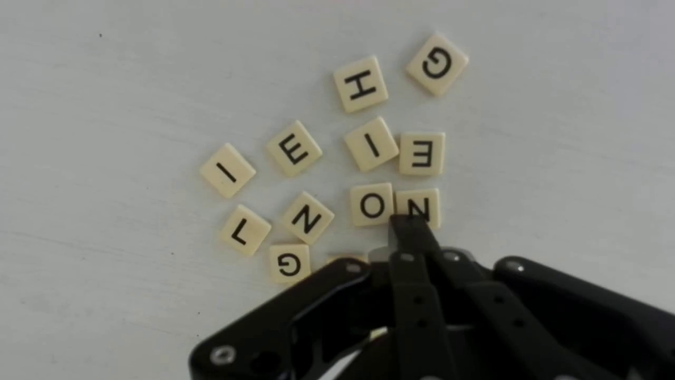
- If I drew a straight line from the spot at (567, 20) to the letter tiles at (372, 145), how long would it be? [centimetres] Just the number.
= 9.1
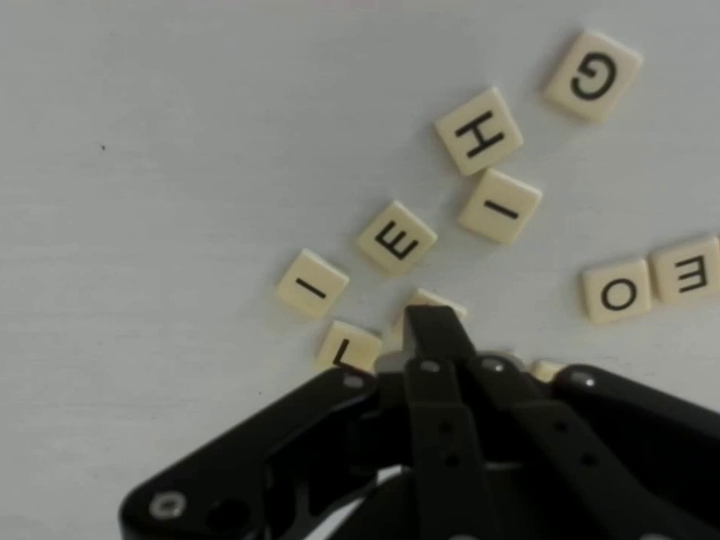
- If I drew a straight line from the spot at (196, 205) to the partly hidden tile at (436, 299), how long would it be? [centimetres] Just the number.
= 8.2
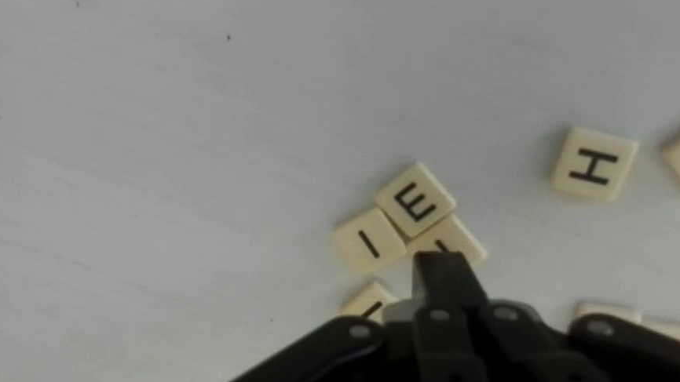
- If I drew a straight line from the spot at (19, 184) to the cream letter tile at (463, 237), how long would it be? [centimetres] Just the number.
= 15.1
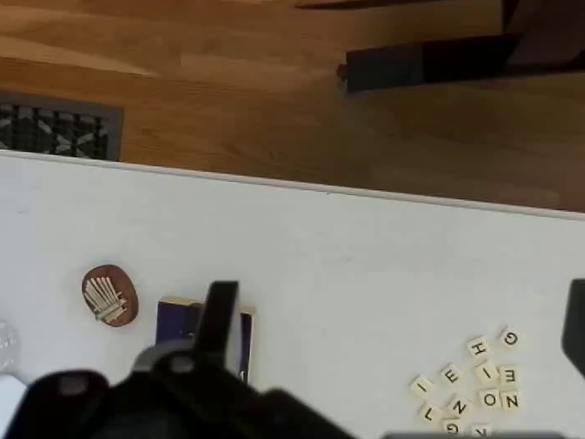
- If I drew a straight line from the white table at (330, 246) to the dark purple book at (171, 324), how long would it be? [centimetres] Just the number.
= 18.2
